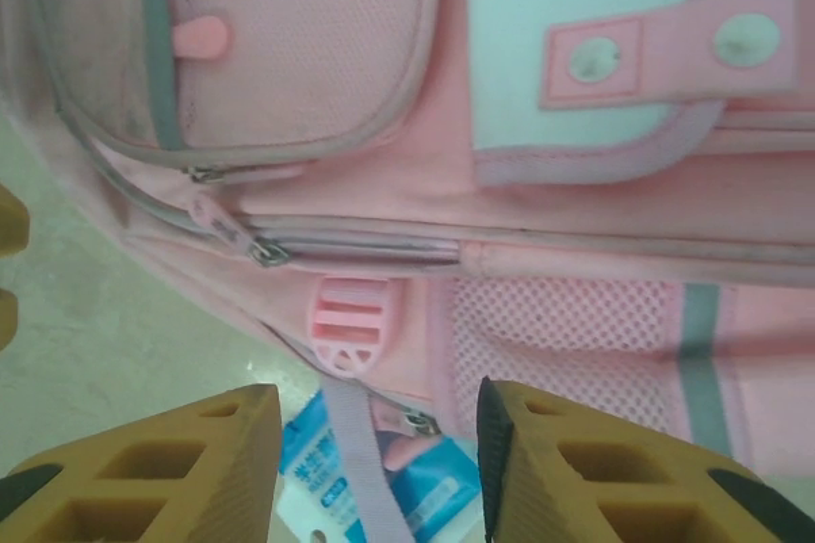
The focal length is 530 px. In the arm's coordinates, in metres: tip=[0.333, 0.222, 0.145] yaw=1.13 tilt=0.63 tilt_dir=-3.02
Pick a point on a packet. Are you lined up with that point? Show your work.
Packet: pixel (423, 490)
Going straight down, the gripper lands at: (500, 326)
Error right in the picture ≈ -0.033 m
Error up in the picture ≈ -0.069 m
Picture right, in the arm's axes = (cos(yaw), sin(yaw)) = (cos(1.13), sin(1.13)) = (0.427, 0.904)
Picture up, in the arm's axes = (-sin(yaw), cos(yaw)) = (-0.904, 0.427)
Move = error right × picture right + error up × picture up = -0.033 × (0.427, 0.904) + (-0.069) × (-0.904, 0.427) = (0.048, -0.059) m
Goal = tip + move = (0.333, 0.222) + (0.048, -0.059) = (0.381, 0.163) m
Distance to move = √(0.048² + (-0.059)²) = 0.076 m
Lined up (within 0.02 m)? 0.076 ≥ 0.02, so no
